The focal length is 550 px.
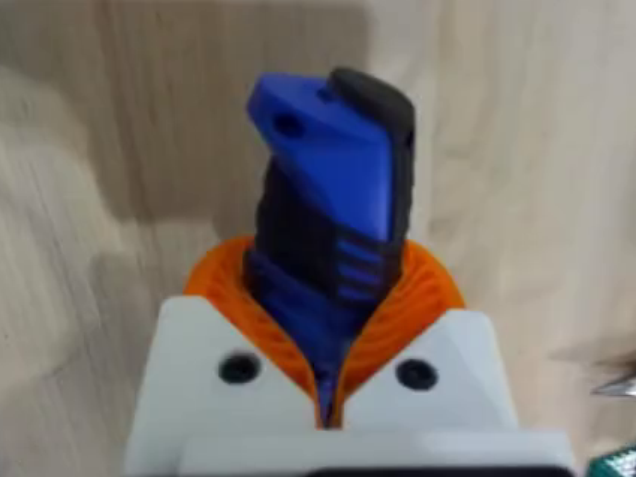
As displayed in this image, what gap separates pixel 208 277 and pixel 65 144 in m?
0.085

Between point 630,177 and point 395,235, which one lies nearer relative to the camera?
point 395,235

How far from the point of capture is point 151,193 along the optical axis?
22.1 centimetres

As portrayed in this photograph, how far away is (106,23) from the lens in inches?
7.52

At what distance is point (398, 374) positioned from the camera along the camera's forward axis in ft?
0.456

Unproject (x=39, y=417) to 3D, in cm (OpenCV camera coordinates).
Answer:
(-12.5, 8.1, 24.5)

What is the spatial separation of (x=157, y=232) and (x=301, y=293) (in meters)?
0.090

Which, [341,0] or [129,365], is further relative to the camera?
[129,365]

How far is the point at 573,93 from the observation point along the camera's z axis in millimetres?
273

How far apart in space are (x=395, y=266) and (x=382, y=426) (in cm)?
5.7

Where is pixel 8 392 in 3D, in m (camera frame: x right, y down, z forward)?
(-0.134, 0.067, 0.235)

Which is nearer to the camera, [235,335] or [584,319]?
[235,335]

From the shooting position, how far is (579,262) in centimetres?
32.2

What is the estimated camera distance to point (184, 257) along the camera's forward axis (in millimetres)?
237

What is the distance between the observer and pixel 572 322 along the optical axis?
1.121 ft

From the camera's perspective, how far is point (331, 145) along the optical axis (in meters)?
0.147
